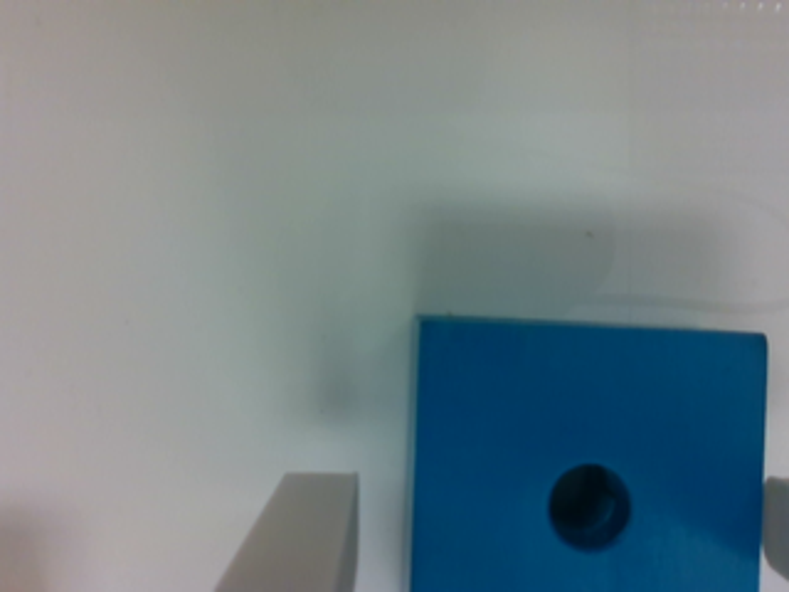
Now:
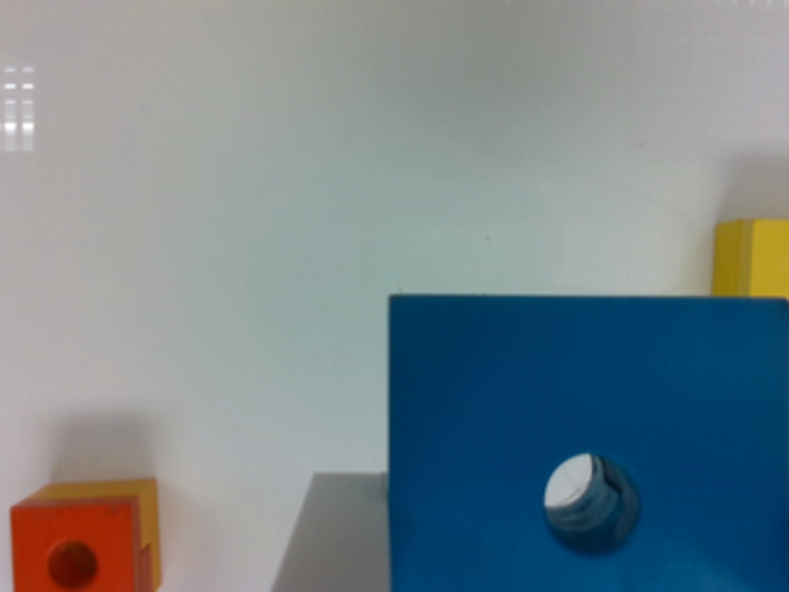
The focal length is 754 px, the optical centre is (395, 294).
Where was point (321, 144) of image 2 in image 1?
[330, 81]
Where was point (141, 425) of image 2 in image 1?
[35, 531]
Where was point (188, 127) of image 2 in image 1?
[116, 50]
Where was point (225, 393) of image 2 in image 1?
[171, 479]
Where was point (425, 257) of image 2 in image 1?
[492, 263]
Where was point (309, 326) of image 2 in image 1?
[308, 372]
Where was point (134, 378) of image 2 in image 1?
[23, 455]
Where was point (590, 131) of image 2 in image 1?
[751, 68]
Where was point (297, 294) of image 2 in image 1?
[288, 320]
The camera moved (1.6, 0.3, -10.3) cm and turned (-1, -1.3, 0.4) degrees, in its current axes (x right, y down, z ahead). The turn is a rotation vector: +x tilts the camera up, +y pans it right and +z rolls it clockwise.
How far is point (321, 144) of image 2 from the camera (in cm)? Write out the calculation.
Same point in image 1: (330, 81)
Lens distortion: small
With the camera's turn undone = (330, 81) rotated by (1, 1.3, -0.4) degrees = (345, 68)
Shift in y = 68 - 144 = -76 px
Pixels from centre = 68 - 294 = -226 px
Depth = (focal length · move down - pixels from centre · move ahead) / shift = (754 · 0.3 - (-226) · (-10.3)) / (-76) = (226.2 - 2327.8) / (-76) = -2101.6 / (-76) = 27.7 cm
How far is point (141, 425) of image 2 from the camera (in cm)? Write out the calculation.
Same point in image 1: (35, 531)
Lens distortion: small
With the camera's turn undone = (35, 531) rotated by (1, 1.3, -0.4) degrees = (59, 517)
Shift in y = 517 - 425 = 92 px
Pixels from centre = 517 - 294 = 223 px
Depth = (focal length · move down - pixels from centre · move ahead) / shift = (754 · 0.3 - 223 · (-10.3)) / 92 = (226.2 - (-2296.9)) / 92 = 2523.1 / 92 = 27.4 cm
